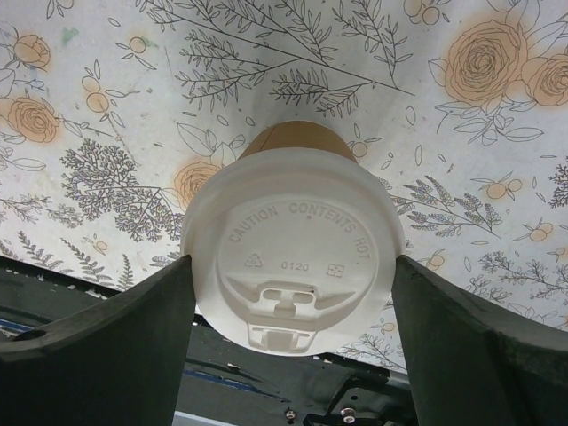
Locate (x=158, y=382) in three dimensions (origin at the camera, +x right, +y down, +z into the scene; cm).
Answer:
(-3.5, 4.7, 10.6)

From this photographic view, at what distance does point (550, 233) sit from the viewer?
24.3 centimetres

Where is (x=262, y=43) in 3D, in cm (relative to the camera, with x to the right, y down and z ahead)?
(-1.1, -8.7, 19.7)

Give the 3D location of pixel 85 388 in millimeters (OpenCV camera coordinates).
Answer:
(-36, 32, 71)

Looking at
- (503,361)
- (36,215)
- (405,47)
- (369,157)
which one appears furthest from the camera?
(36,215)

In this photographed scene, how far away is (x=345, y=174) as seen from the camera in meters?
0.129

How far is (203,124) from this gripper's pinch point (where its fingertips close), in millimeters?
113

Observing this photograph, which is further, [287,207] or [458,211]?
[458,211]

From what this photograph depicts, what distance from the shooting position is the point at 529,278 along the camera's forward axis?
262mm

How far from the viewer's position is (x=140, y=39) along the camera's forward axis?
201 mm

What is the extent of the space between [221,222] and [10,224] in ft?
0.707

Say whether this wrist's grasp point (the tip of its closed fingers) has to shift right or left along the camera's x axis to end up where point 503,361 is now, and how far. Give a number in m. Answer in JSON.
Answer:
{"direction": "right", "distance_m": 0.035}

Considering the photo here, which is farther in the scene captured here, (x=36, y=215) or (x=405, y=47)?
(x=36, y=215)

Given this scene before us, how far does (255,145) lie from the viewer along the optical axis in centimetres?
19.9

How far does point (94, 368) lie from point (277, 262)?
7.4 cm

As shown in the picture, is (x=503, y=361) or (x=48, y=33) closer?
(x=503, y=361)

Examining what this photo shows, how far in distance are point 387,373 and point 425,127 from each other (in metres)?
0.216

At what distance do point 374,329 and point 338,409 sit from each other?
9.0 centimetres

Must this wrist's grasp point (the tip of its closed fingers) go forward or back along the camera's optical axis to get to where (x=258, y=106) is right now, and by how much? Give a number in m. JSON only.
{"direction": "forward", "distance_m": 0.065}

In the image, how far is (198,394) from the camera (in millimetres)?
346

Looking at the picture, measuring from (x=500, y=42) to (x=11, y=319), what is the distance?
39.1cm

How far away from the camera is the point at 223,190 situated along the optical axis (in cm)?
12.9

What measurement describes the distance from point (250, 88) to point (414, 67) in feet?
0.287

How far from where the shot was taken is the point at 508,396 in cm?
6.5

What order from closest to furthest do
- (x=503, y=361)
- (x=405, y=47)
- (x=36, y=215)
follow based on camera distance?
1. (x=503, y=361)
2. (x=405, y=47)
3. (x=36, y=215)

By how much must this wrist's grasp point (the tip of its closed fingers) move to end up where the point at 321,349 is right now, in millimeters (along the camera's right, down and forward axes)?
(12, 36, 9)

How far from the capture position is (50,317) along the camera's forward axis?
31.1 cm
